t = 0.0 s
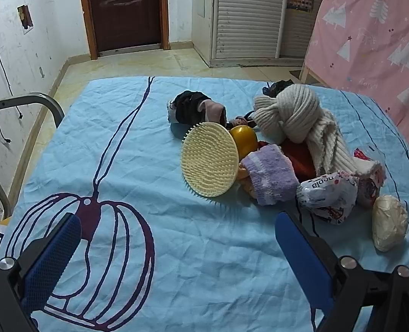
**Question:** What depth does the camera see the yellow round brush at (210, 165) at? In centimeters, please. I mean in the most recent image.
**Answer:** ~21.8 centimeters

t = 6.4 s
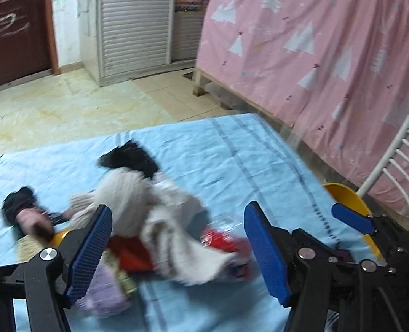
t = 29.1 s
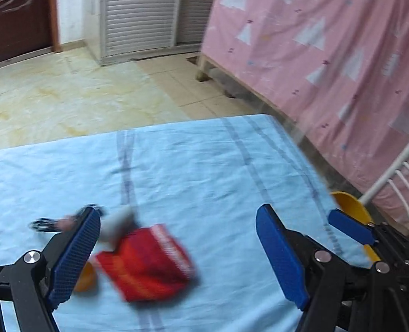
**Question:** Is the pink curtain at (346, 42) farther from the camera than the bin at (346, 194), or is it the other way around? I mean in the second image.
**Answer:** The pink curtain

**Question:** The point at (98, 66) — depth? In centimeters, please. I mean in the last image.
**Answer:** ~176.6 centimeters

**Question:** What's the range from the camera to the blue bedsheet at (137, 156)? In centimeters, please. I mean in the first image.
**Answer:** ~24.5 centimeters

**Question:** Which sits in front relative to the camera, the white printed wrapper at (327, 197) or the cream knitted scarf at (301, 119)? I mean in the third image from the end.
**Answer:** The white printed wrapper

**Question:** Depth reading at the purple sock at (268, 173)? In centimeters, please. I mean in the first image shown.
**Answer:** ~19.9 centimeters

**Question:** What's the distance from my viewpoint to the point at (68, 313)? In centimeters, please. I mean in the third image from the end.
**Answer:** ~12.9 centimeters

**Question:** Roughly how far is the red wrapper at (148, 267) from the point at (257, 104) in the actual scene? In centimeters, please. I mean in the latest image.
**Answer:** ~151.6 centimeters

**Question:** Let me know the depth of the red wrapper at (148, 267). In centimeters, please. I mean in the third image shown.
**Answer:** ~18.4 centimeters

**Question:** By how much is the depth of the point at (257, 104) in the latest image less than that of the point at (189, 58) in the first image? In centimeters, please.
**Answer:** 65.1 centimeters

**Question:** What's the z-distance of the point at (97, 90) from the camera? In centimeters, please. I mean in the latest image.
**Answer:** ~154.5 centimeters

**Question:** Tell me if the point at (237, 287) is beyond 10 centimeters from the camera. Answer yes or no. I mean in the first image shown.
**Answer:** Yes

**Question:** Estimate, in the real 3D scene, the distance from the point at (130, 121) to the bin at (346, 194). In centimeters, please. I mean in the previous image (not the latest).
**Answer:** ~144.2 centimeters

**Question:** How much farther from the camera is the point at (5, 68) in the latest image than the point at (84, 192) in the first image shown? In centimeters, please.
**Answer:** 130.0 centimeters

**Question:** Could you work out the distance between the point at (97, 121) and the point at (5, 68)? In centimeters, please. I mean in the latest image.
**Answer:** ~142.6 centimeters

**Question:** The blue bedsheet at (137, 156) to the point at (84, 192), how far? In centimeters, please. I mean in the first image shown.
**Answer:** ~7.0 centimeters

